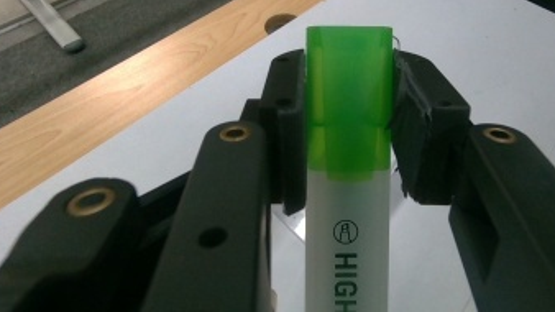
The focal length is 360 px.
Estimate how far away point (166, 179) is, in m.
0.29
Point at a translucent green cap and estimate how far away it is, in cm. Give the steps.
Position in the image: (348, 51)
Edge pixels: (349, 27), (349, 179)
Span in pixels = 179 - 27 = 152 px
True span ≈ 4.4 cm
Depth = focal length · true span / span in pixels = 360 · 4.4 / 152 = 10.4 cm
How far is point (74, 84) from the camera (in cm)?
117.9
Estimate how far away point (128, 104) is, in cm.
35.8
